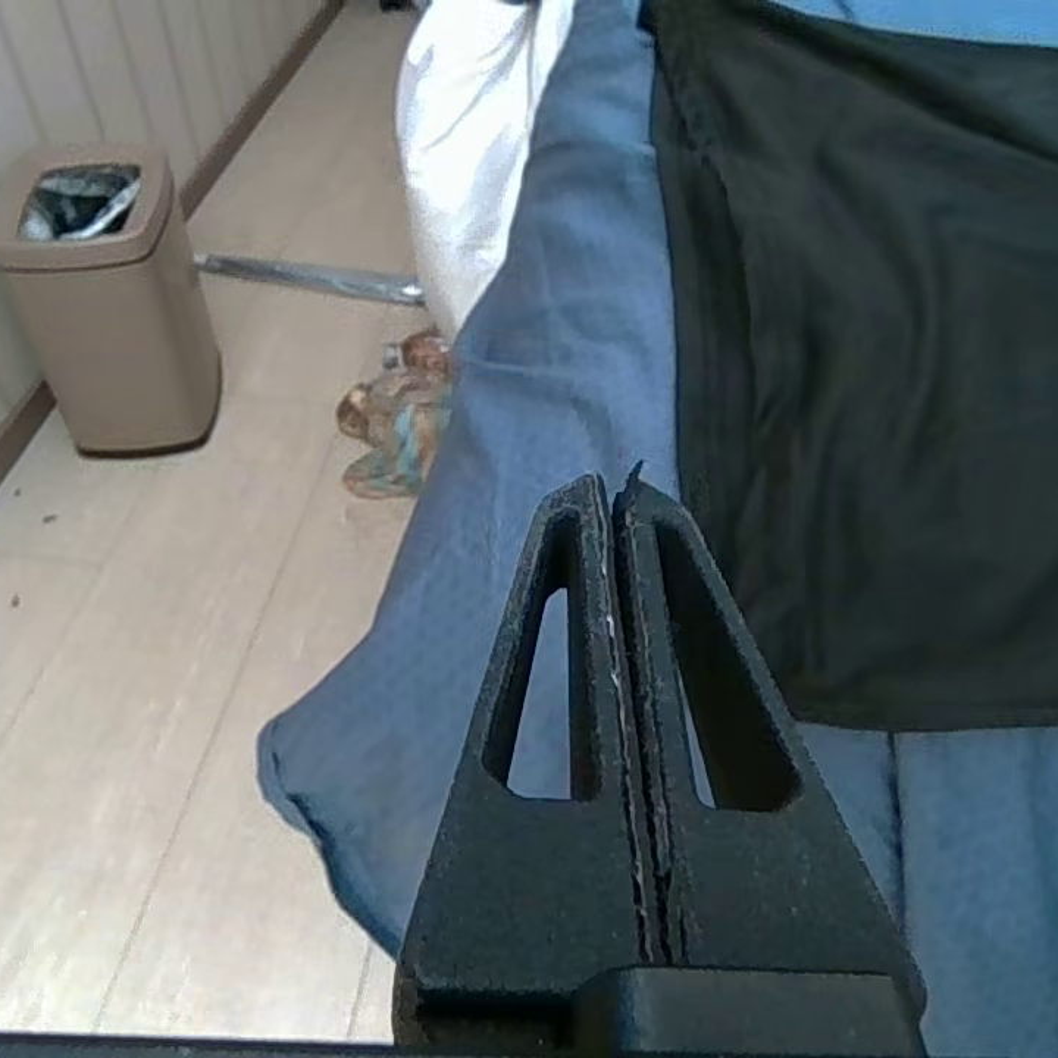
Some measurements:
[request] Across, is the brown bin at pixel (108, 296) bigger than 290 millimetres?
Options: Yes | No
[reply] No
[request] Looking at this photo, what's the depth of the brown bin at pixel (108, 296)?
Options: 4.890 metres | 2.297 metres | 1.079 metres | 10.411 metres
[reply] 1.079 metres
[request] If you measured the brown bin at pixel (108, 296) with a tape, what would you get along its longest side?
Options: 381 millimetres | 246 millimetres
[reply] 381 millimetres
